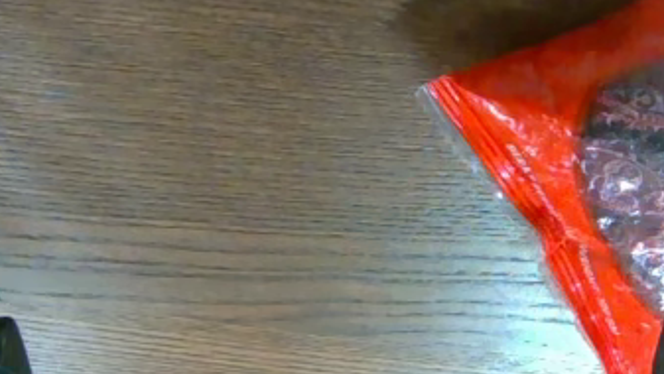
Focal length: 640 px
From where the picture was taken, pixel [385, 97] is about 16.4cm away.
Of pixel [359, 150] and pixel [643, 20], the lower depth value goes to pixel [643, 20].
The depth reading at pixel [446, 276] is 19.3cm.
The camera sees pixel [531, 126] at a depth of 14.6cm.
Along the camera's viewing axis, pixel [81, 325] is 20.6cm out.
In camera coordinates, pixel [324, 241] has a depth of 18.7cm.
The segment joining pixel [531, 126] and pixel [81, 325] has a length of 14.9cm.
